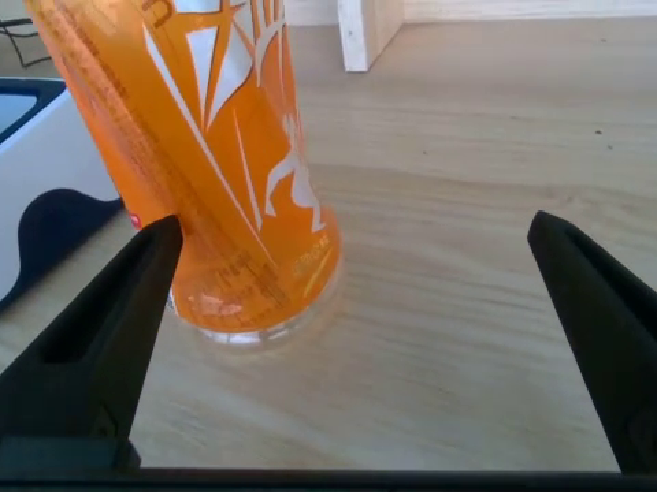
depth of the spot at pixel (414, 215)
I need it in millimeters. 204 millimeters
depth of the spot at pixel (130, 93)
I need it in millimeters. 98 millimeters
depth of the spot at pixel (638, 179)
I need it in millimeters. 198 millimeters
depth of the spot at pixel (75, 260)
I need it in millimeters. 218 millimeters
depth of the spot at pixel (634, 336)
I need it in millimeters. 80 millimeters
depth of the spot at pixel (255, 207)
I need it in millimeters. 124 millimeters
